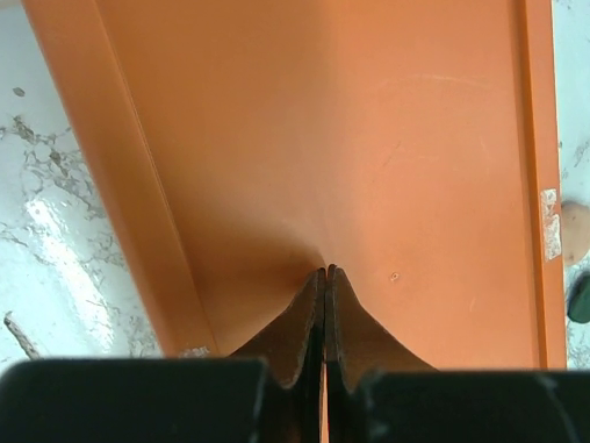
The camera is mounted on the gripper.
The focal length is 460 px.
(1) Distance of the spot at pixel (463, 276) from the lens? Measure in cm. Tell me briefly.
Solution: Looks like 17.5 centimeters.
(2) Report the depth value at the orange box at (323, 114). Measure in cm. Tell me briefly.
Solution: 13.8 centimeters, roughly.
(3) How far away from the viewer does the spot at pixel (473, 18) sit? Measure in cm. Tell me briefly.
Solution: That's 14.8 centimeters.
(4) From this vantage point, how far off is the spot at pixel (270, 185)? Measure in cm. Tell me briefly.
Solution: Looks like 13.7 centimeters.
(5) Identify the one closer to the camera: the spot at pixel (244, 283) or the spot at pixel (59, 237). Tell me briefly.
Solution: The spot at pixel (244, 283) is nearer.
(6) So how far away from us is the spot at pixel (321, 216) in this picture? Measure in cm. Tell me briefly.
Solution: The depth is 14.6 centimeters.
